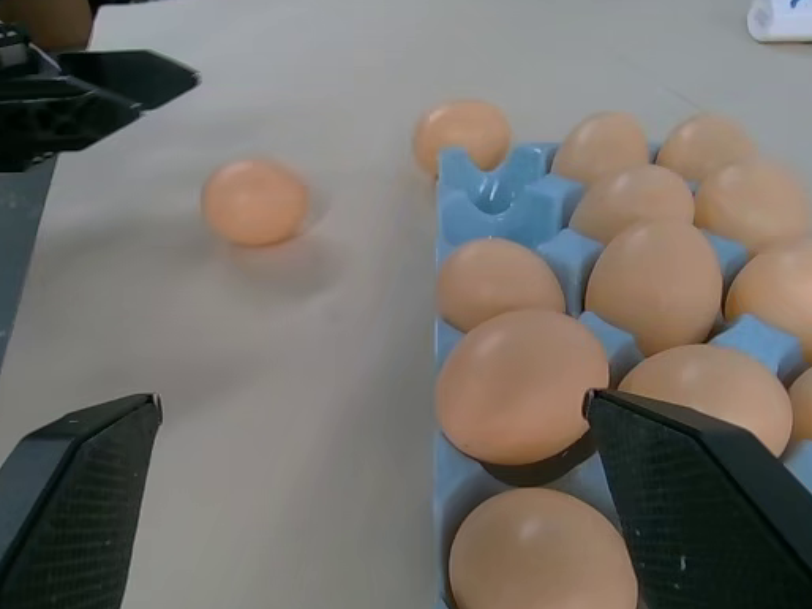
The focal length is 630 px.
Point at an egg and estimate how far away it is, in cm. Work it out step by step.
Position in the image: (654, 287)
Edges: (608, 243), (713, 325)
Span in pixels = √((713 - 608)² + (325 - 243)²) = 133 px
True span ≈ 4.3 cm
Depth = focal length · true span / span in pixels = 630 · 4.3 / 133 = 20.4 cm
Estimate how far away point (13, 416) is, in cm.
24.3
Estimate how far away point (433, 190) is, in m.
0.333
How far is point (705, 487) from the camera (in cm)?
7.2
